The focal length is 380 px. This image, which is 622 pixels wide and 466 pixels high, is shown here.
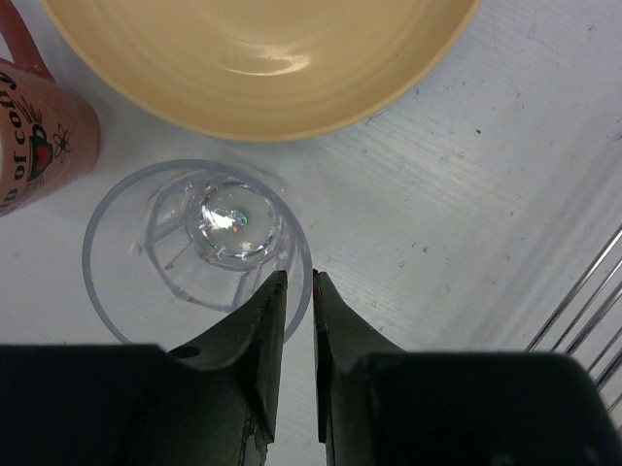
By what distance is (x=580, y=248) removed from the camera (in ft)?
0.757

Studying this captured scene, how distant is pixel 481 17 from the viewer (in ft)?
0.646

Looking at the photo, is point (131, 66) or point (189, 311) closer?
point (131, 66)

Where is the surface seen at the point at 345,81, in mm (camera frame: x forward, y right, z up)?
(176, 13, 72)

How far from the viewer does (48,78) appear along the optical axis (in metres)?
0.185

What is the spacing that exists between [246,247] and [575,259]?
8.00 inches

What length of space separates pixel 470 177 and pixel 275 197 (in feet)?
0.373

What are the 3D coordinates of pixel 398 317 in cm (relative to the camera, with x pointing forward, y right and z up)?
(24.2, 5.2, -5.2)

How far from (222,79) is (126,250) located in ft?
0.393

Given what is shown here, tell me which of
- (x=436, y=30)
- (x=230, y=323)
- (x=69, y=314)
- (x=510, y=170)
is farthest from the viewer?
(x=69, y=314)

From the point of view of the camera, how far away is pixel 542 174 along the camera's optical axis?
0.718 ft

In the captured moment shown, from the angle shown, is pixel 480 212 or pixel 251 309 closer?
pixel 251 309

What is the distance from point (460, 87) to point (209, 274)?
0.180m

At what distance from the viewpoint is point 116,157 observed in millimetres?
213

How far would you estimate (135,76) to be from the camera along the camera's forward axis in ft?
0.547

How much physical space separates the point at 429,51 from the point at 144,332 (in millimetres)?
227

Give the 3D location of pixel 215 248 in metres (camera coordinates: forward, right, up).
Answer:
(0.228, -0.061, -0.007)

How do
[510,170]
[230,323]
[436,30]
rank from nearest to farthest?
[230,323]
[436,30]
[510,170]

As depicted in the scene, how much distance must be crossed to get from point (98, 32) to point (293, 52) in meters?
0.085

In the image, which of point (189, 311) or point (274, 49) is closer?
point (274, 49)

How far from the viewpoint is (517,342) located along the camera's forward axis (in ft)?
0.812

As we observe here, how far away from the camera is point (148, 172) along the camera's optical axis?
0.707ft

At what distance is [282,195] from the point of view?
22.0 centimetres
